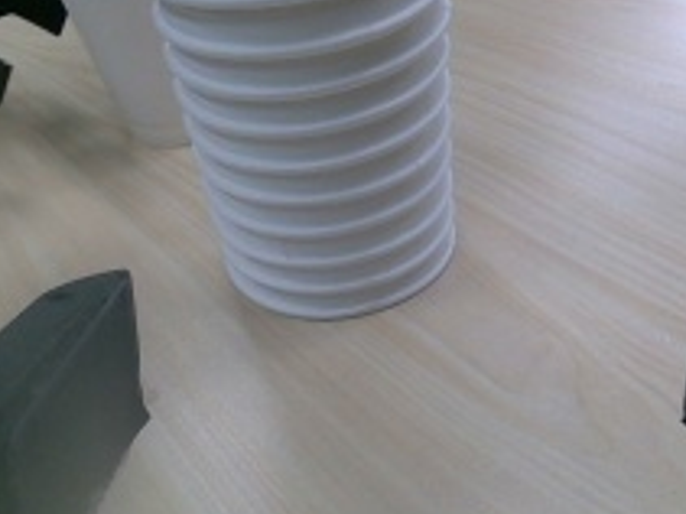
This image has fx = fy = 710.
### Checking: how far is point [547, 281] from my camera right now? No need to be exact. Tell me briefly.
Roughly 24 centimeters.

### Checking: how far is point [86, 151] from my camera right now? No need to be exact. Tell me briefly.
Roughly 35 centimeters.

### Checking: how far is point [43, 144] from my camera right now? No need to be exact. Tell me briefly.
Roughly 36 centimeters.

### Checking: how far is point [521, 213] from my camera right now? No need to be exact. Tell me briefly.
Roughly 27 centimeters.

